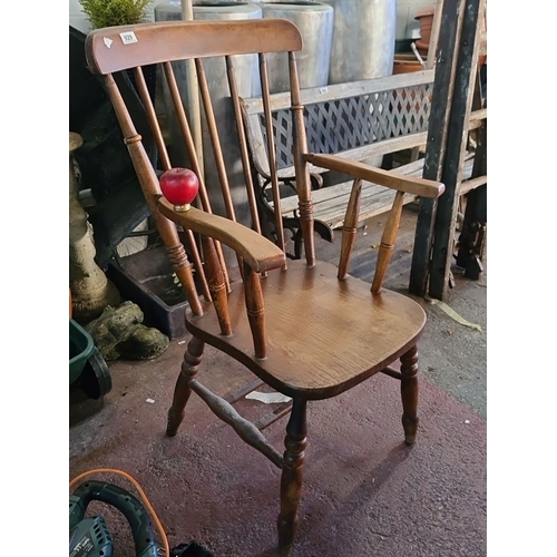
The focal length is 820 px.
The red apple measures 7 centimetres across.
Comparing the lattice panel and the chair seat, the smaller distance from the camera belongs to the chair seat.
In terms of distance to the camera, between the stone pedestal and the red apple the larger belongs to the stone pedestal.
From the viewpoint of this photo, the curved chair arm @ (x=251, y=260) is 154 centimetres away.
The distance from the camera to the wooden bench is 286 centimetres.
